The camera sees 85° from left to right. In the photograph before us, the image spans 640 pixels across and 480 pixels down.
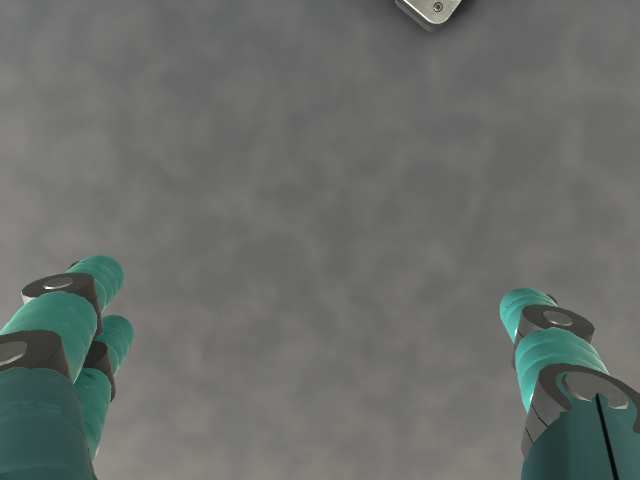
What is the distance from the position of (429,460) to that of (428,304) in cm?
20.7

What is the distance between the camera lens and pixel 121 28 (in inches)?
13.67

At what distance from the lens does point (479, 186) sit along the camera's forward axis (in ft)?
1.232

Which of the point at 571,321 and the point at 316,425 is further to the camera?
the point at 316,425

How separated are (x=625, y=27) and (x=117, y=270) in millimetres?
487

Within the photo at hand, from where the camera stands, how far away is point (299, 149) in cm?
36.9

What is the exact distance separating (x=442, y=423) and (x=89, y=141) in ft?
1.691

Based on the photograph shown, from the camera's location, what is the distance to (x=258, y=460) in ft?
1.444

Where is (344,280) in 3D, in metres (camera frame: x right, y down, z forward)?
(0.028, 0.046, 0.395)

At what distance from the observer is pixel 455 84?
356mm

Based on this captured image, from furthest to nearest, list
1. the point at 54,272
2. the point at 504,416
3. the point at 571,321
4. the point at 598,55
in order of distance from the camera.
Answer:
1. the point at 504,416
2. the point at 54,272
3. the point at 598,55
4. the point at 571,321

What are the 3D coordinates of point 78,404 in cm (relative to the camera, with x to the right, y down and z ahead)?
(-4.3, 2.9, 6.3)

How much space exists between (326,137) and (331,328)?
0.214 metres

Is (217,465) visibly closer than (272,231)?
No

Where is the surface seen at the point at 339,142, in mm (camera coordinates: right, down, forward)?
(20, -102, 367)

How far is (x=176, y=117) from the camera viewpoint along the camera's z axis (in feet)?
1.190

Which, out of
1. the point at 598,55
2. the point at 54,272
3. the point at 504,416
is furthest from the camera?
the point at 504,416

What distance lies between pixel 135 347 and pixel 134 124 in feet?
0.827

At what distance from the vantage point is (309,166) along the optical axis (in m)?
0.372

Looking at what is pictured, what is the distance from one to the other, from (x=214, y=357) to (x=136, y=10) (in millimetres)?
375

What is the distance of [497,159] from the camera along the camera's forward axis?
1.214ft

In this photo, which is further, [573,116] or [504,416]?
[504,416]

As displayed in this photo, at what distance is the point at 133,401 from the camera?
1.394 feet
